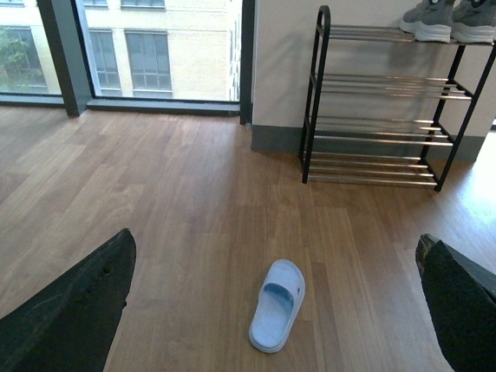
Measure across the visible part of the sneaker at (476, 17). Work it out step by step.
Real size ≈ 9.3 cm
Endpoints: (476, 1), (476, 42)
Size in pixels = 42 - 1 = 41 px
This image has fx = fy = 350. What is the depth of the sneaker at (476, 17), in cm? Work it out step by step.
Depth = focal length · real size / size in pixels = 350 · 9.3 / 41 = 79.4 cm
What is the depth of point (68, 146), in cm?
129.6
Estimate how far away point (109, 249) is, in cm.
8.7
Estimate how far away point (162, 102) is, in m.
1.586
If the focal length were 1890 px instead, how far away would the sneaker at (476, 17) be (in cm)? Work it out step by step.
Depth = focal length · real size / size in pixels = 1890 · 9.3 / 41 = 428.7 cm
